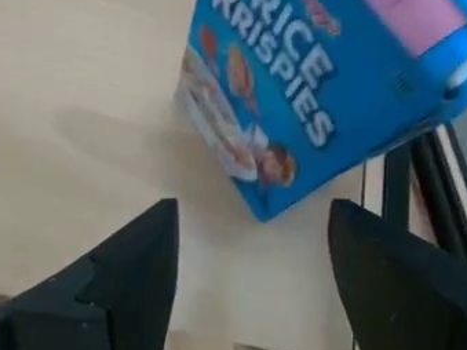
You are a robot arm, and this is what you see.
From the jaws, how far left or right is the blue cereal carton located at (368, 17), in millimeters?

right: 22 mm

